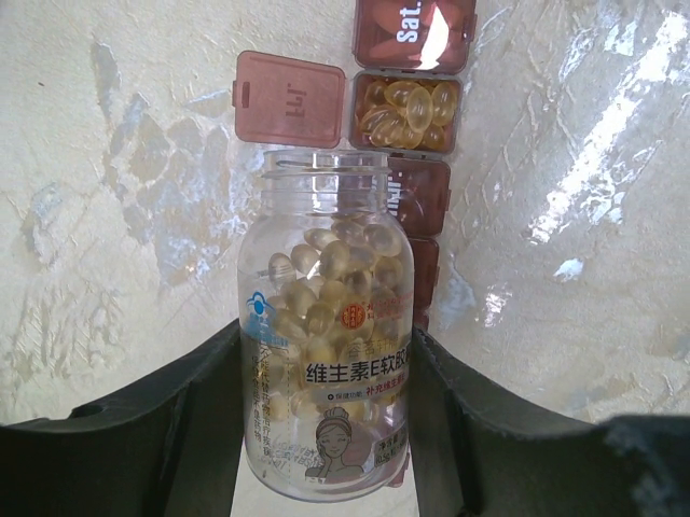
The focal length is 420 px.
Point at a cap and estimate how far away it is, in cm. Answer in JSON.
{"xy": [425, 248], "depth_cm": 15.6}
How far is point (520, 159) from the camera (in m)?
0.163
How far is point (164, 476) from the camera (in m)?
0.074
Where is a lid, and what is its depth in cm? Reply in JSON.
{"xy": [401, 35], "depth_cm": 14.0}
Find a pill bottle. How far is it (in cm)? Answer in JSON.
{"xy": [327, 264], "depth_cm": 10.4}
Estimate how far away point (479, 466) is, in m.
0.067
